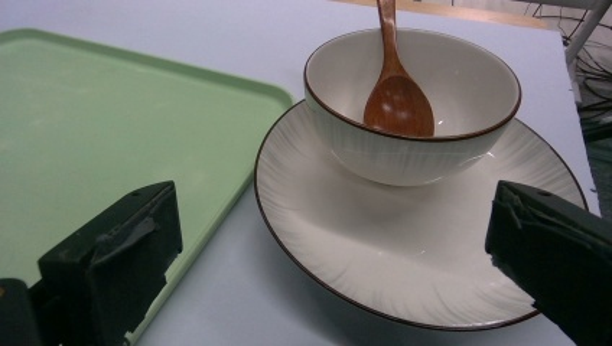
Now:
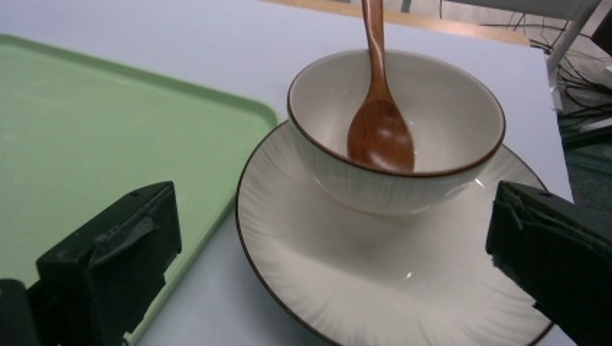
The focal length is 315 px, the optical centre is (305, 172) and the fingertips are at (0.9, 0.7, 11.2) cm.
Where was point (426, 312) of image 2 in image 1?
[442, 279]
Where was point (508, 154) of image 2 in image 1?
[524, 130]
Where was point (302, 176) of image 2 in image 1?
[318, 152]
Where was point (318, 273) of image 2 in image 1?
[335, 243]
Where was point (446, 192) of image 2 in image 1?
[460, 162]
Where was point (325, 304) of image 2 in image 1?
[343, 271]
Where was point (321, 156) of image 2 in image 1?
[338, 124]
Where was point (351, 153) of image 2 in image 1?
[368, 124]
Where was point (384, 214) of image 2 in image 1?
[400, 184]
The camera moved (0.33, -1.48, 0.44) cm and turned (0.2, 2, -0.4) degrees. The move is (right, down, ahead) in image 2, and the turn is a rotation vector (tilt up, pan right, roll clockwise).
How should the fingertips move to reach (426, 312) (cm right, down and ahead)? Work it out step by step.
Match in image 1: (442, 279)
Lens distortion: small
With the camera's turn undone = (442, 279) rotated by (-0.2, -2, 0.4) degrees = (429, 280)
Shift in y = 280 - 312 = -32 px
Pixels from centre = 280 - 172 = 108 px
Depth = (focal length * move down - pixels from centre * move ahead) / shift = (315 * (-1.48) - 108 * 0.44) / (-32) = (-466.2 - 47.52) / (-32) = -513.72 / (-32) = 16.1 cm
Right of the camera = (x - centre x) * depth / focal length = (426 - 305) * 16.1 / 315 = 6.2 cm
Down from the camera = (y - centre y) * depth / focal length = (312 - 172) * 16.1 / 315 = 7.2 cm
Offset = (right, down, depth) - fingertips = (6.2, 7.2, 16.1) - (0.9, 0.7, 11.2) = (5.3, 6.5, 4.9) cm
If I closed now, would that point be between the fingertips? no
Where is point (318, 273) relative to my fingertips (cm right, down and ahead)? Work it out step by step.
Match in image 1: (335, 243)
Lens distortion: small
With the camera's turn undone = (335, 243) rotated by (-0.2, -2, 0.4) degrees = (323, 244)
Shift in y = 244 - 273 = -29 px
Pixels from centre = 244 - 172 = 72 px
Depth = (focal length * move down - pixels from centre * move ahead) / shift = (315 * (-1.48) - 72 * 0.44) / (-29) = (-466.2 - 31.68) / (-29) = -497.88 / (-29) = 17.2 cm
Right of the camera = (x - centre x) * depth / focal length = (318 - 305) * 17.2 / 315 = 0.7 cm
Down from the camera = (y - centre y) * depth / focal length = (273 - 172) * 17.2 / 315 = 5.5 cm
Offset = (right, down, depth) - fingertips = (0.7, 5.5, 17.2) - (0.9, 0.7, 11.2) = (-0.2, 4.8, 6.0) cm
If I closed now, would that point be between the fingertips? no
